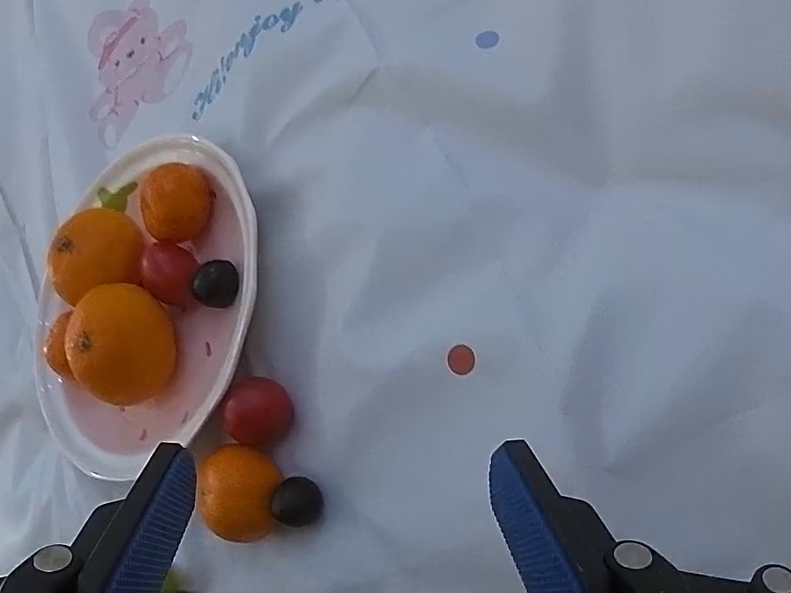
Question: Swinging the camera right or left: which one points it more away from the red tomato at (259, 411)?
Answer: Right

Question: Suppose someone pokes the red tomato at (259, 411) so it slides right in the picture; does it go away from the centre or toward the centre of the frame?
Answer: Toward the centre

